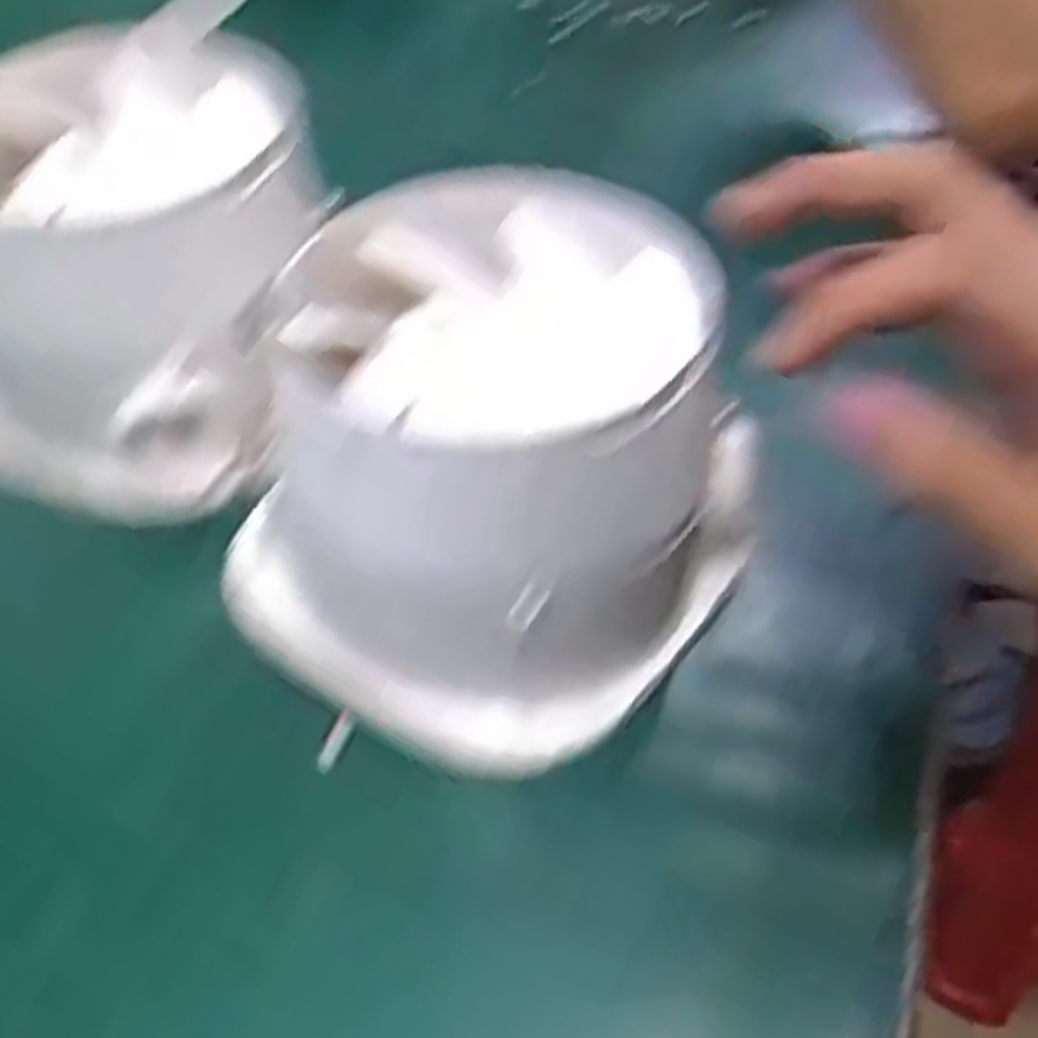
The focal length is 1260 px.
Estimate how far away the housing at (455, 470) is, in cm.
35.4
